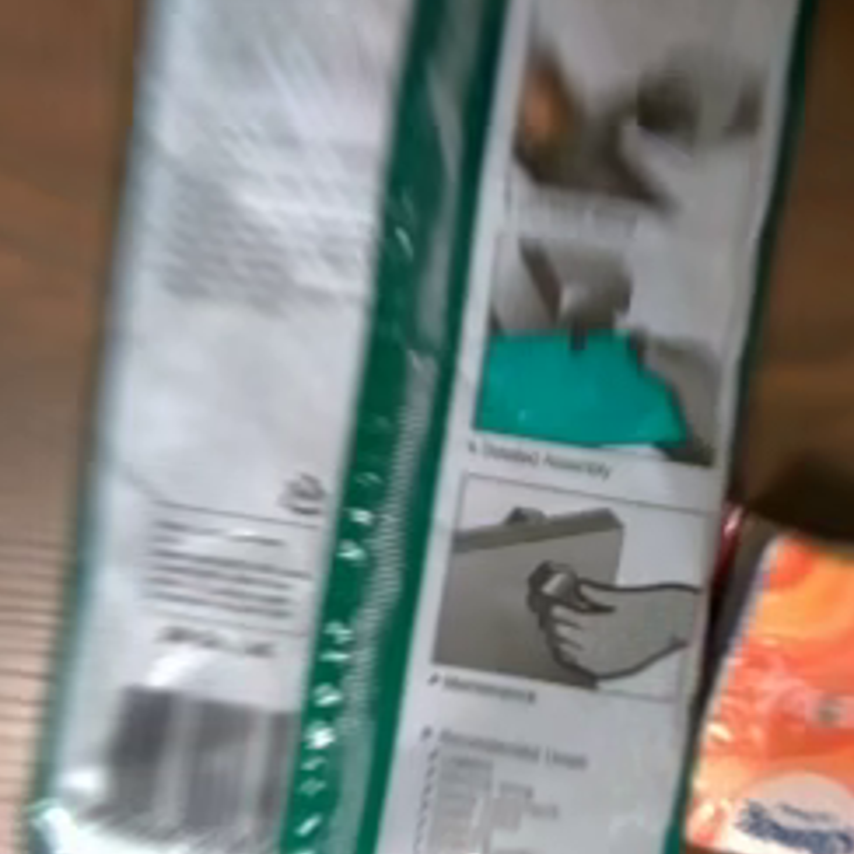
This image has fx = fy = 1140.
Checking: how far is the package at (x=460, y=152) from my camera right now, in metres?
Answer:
From the lens, the package at (x=460, y=152) is about 0.226 m away.
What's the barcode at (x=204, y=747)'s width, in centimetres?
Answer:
To fit around the barcode at (x=204, y=747), the fingers should spread 3.7 cm.
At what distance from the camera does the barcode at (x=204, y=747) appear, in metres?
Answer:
The distance from the camera to the barcode at (x=204, y=747) is 0.231 m.
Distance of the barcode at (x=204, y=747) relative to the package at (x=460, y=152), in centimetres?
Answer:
The package at (x=460, y=152) and the barcode at (x=204, y=747) are 13.1 cm apart.
